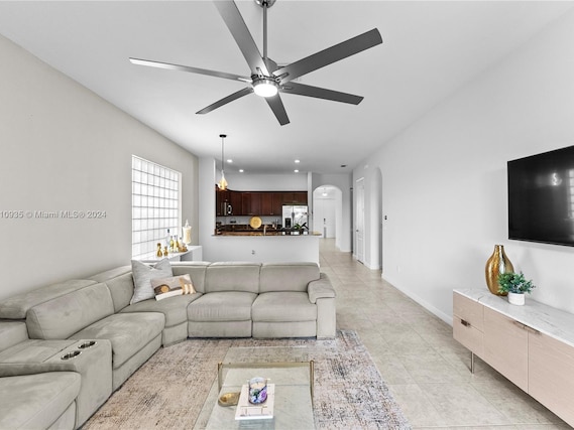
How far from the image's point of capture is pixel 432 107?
12.1ft

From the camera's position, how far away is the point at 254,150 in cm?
615

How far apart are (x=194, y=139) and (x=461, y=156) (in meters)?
4.39

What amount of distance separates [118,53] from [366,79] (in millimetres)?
2333

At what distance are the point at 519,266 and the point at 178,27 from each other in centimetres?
341

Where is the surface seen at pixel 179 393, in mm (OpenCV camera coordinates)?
(-851, 1416, 2281)

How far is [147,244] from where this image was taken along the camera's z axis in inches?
195

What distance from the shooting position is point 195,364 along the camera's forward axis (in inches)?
107

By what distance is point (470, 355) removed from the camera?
270 cm

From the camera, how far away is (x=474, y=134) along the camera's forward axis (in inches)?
116

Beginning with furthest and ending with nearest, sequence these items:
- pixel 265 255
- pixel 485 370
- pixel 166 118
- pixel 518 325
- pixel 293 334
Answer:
pixel 265 255
pixel 166 118
pixel 293 334
pixel 485 370
pixel 518 325

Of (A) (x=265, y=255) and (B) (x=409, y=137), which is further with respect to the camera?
(A) (x=265, y=255)

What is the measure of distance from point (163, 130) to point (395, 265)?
15.6 feet

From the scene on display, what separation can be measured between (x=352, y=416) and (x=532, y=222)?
2.00 meters

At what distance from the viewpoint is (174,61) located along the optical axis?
266 cm

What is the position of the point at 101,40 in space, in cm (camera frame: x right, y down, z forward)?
(-150, -142, 237)

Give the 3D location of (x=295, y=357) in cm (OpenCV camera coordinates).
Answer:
(8, 141, 277)

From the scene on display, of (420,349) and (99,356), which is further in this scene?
(420,349)

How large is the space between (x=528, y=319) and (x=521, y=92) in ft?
6.23

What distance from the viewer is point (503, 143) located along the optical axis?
2.55m

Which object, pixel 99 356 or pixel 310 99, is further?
pixel 310 99

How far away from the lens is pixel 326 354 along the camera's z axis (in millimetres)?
2811

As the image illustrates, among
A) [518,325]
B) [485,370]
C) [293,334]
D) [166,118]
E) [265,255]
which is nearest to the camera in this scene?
[518,325]
